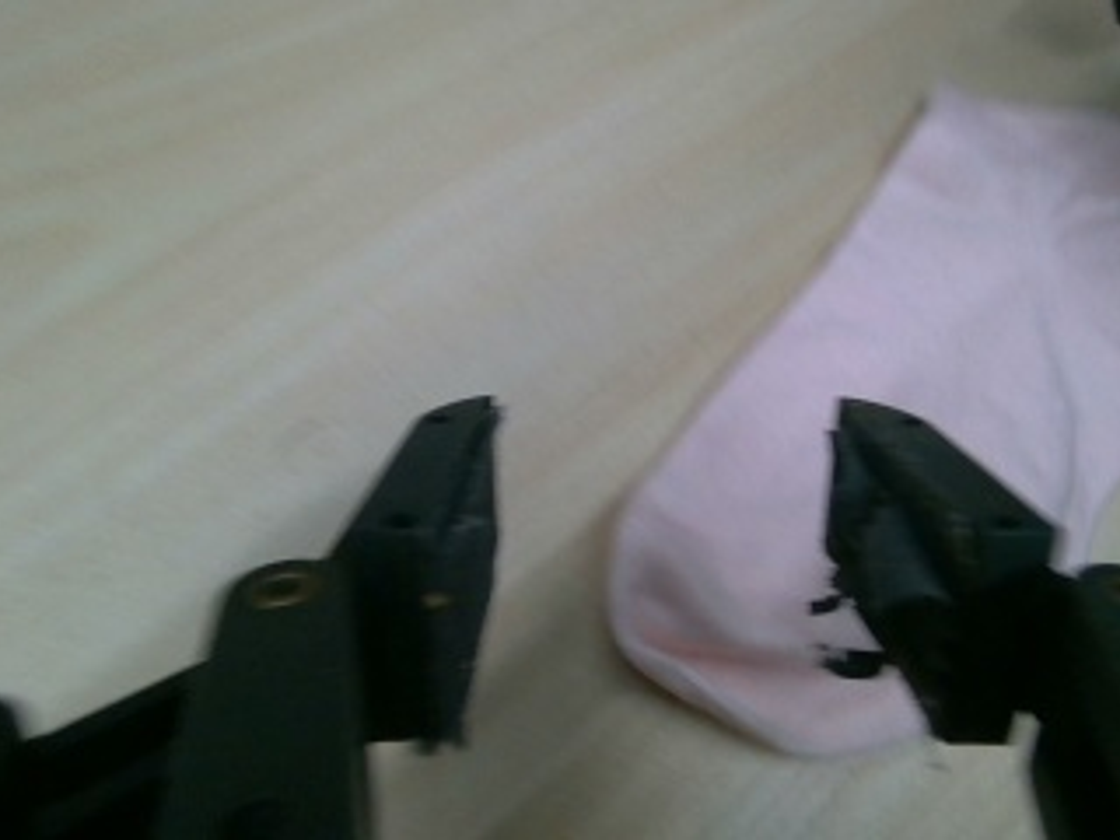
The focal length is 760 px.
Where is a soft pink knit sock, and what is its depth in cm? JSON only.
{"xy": [1030, 299], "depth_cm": 18.5}
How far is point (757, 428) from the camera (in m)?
0.155
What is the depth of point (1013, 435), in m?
0.167
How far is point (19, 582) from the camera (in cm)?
12.6
